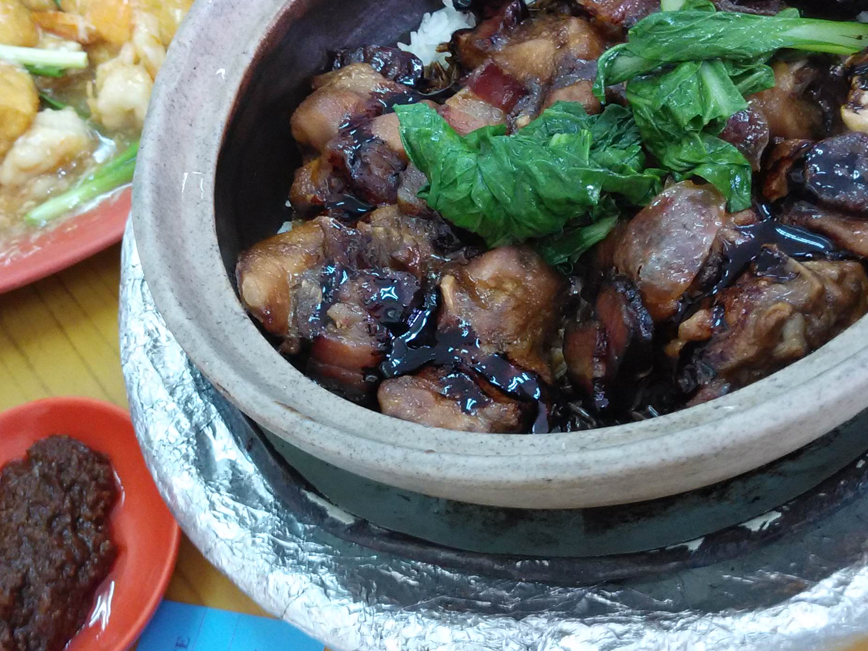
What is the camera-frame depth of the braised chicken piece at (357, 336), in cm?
23.3
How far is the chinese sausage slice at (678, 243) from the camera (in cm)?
21.5
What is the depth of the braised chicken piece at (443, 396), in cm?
21.9
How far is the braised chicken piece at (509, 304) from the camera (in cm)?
22.8
